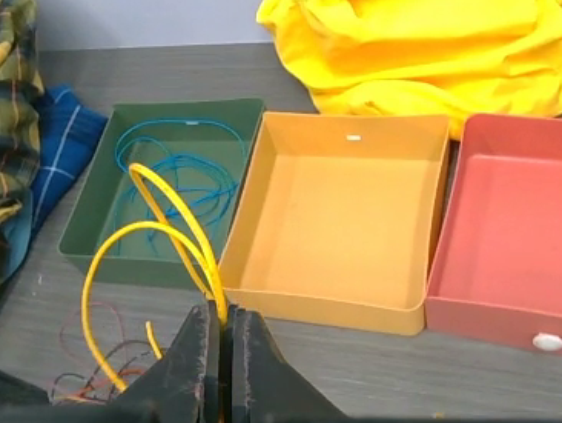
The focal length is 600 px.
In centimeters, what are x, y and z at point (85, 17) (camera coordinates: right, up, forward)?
(-26.8, 26.4, 82.1)

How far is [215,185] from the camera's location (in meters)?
0.667

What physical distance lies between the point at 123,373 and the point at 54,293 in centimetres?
13.9

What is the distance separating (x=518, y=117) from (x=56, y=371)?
0.499 meters

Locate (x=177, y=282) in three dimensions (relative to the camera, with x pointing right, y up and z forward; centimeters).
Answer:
(-10.3, -7.1, 59.1)

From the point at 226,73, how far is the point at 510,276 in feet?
1.396

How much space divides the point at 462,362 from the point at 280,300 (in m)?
0.160

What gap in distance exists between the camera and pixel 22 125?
0.677 metres

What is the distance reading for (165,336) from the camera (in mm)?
576

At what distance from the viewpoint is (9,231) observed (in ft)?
2.132

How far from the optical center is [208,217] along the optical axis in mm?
643

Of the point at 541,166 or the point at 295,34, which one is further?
the point at 295,34

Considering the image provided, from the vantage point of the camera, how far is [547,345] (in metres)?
0.457

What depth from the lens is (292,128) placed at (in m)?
0.626

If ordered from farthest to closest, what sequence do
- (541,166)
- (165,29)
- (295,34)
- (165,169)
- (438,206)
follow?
(165,29)
(165,169)
(295,34)
(541,166)
(438,206)

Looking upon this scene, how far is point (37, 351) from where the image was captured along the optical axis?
0.599 meters

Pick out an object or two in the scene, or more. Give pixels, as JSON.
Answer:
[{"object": "yellow cable", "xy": [195, 216]}]

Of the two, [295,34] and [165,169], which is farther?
[165,169]
